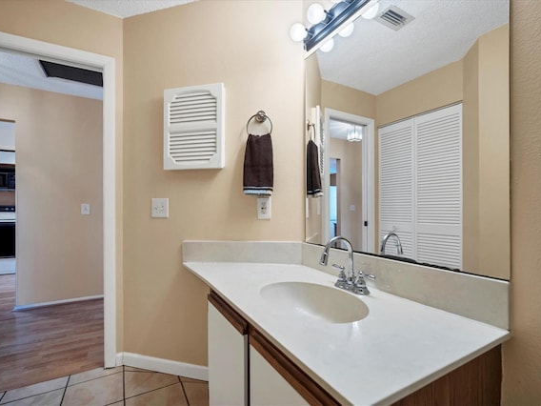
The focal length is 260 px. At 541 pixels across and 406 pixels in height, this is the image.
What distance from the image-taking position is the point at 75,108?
3030 millimetres

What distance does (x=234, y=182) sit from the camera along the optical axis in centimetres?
159

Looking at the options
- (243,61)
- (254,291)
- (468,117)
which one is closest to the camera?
(468,117)

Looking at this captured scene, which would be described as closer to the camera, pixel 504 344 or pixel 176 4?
pixel 504 344

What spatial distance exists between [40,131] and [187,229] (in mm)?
2471

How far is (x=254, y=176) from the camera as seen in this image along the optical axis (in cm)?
144

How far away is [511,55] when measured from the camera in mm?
713

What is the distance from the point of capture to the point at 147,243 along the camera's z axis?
1.73 m

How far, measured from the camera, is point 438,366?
542 mm

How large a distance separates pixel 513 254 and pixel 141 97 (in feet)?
6.62

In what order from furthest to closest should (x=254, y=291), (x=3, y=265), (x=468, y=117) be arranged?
(x=3, y=265) → (x=254, y=291) → (x=468, y=117)

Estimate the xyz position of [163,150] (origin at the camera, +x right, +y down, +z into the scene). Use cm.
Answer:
(-67, -33, 166)

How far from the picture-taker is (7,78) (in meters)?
2.67

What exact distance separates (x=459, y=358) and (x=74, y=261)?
361 cm

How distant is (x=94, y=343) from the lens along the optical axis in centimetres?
214

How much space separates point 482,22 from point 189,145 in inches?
54.9

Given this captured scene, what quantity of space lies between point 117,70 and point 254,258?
5.07 ft

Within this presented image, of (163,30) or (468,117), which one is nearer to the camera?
(468,117)

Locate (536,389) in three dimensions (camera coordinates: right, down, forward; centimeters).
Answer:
(69, 48, 65)

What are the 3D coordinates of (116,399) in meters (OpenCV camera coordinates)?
(-0.86, 1.10, 1.49)

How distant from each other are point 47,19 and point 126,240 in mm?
1446

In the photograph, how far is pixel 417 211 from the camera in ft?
3.23

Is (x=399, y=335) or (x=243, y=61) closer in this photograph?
(x=399, y=335)
